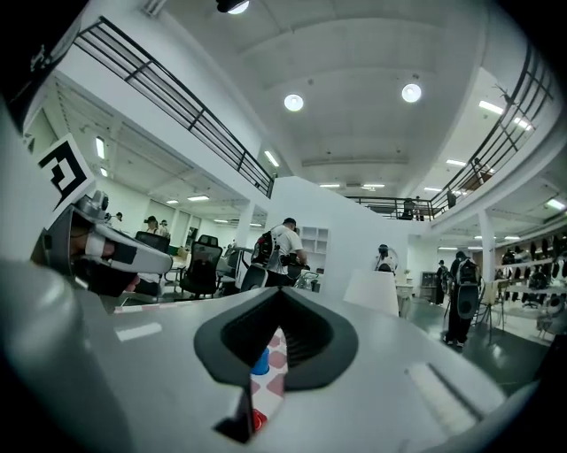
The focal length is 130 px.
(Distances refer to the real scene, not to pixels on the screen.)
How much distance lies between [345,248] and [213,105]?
4.26 m

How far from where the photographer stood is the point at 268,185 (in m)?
4.20

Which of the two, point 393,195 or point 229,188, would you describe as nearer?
point 229,188

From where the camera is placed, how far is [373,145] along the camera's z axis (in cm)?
399.7

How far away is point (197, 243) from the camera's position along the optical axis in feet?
6.05

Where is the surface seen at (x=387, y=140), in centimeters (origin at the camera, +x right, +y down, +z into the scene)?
(376.0, -292.7, 353.9)

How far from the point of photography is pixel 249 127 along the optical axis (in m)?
3.24

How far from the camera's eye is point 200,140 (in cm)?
193.1

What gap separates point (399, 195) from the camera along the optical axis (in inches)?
207.61

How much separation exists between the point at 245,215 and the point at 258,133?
2578mm

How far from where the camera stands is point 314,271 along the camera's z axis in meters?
2.86

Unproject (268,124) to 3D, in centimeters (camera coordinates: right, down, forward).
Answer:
(-37.1, -301.9, 354.6)

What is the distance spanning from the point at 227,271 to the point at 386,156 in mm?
6570

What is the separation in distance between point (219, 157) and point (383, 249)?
11.755ft

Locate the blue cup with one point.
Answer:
[260, 361]

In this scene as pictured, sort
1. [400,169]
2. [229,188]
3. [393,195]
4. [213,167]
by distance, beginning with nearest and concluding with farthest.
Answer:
[213,167], [229,188], [400,169], [393,195]

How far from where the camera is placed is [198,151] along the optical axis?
1920 mm

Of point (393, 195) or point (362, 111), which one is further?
point (393, 195)
